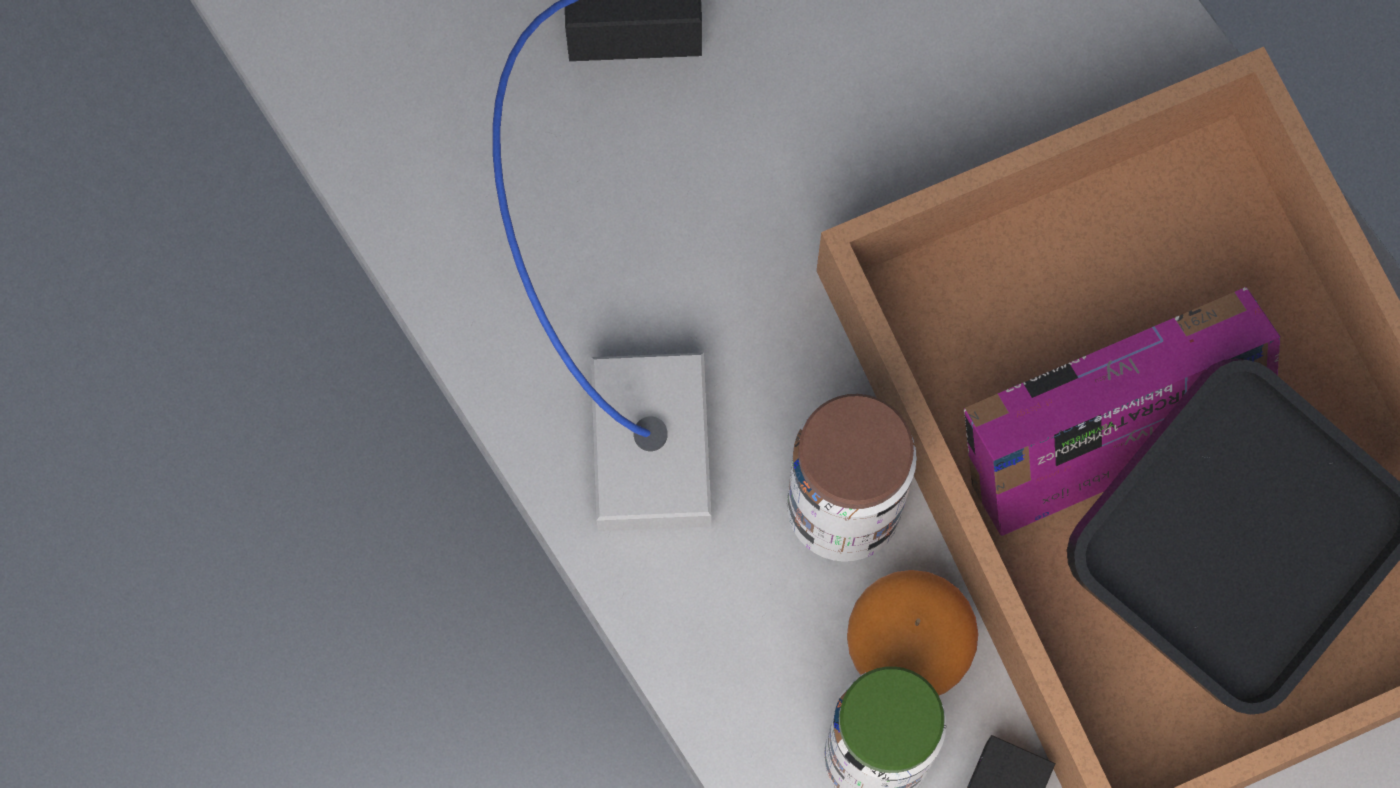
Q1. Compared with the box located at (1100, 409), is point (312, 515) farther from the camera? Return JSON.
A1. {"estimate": true}

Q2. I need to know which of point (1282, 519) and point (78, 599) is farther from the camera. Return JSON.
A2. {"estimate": "point (78, 599)"}

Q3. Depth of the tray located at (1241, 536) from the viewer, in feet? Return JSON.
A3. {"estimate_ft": 5.3}

